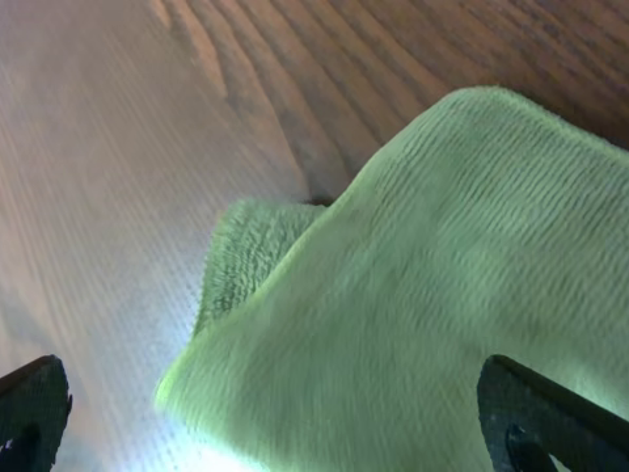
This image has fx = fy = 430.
(1) Looking down the gripper's axis, how far ahead of the tips is the cloth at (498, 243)?
[A] 6.7 cm [B] 4.7 cm [C] 13.5 cm [D] 9.5 cm
Solution: B
(2) How far must the arm move sideways so the gripper is aligned with the cloth?
[A] right by 7.2 cm [B] left by 7.2 cm
Solution: A
